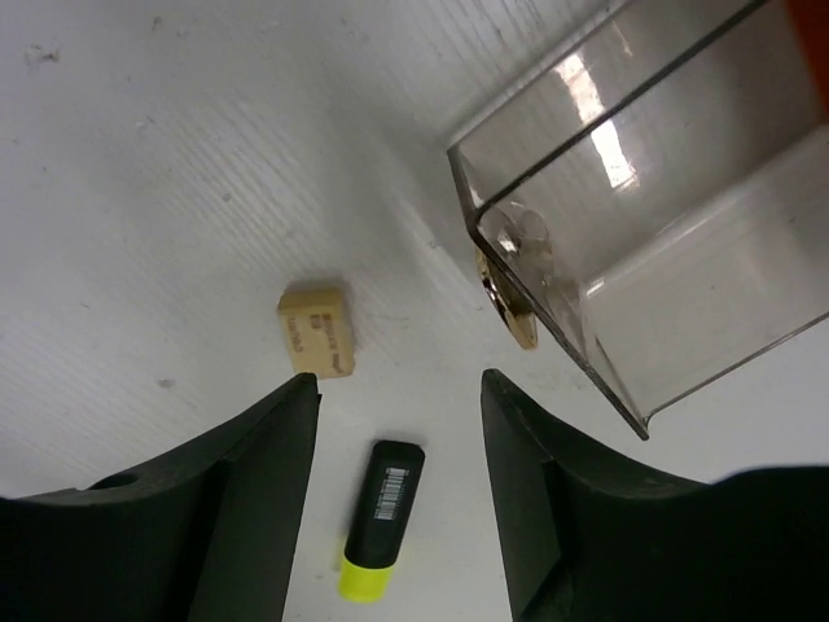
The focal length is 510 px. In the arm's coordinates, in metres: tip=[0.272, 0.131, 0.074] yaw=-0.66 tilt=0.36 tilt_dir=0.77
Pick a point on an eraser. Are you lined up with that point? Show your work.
Eraser: pixel (317, 331)
Spot straight below the gripper: (395, 299)
Gap right in the image ≈ -0.028 m
Gap up in the image ≈ -0.004 m
Image right, in the arm's axes = (cos(yaw), sin(yaw)) = (cos(-0.66), sin(-0.66)) = (0.790, -0.613)
Image up, in the arm's axes = (-sin(yaw), cos(yaw)) = (0.613, 0.790)
Move = gap right * image right + gap up * image up = -0.028 * (0.790, -0.613) + (-0.004) * (0.613, 0.790) = (-0.025, 0.014) m
New position = tip + move = (0.272, 0.131) + (-0.025, 0.014) = (0.247, 0.145) m
Distance to move = sqrt((-0.025)^2 + 0.014^2) = 0.029 m
Lined up (within 0.02 m)? 0.029 >= 0.02, so no
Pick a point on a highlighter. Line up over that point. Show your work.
Highlighter: pixel (382, 520)
Spot straight below the gripper: (395, 299)
Gap right in the image ≈ -0.010 m
Gap up in the image ≈ -0.111 m
Image right, in the arm's axes = (cos(yaw), sin(yaw)) = (cos(-0.66), sin(-0.66)) = (0.790, -0.613)
Image up, in the arm's axes = (-sin(yaw), cos(yaw)) = (0.613, 0.790)
Move = gap right * image right + gap up * image up = -0.010 * (0.790, -0.613) + (-0.111) * (0.613, 0.790) = (-0.076, -0.082) m
New position = tip + move = (0.272, 0.131) + (-0.076, -0.082) = (0.196, 0.049) m
Distance to move = sqrt((-0.076)^2 + (-0.082)^2) = 0.112 m
Lined up before moving (within 0.02 m)? 0.112 >= 0.02, so no
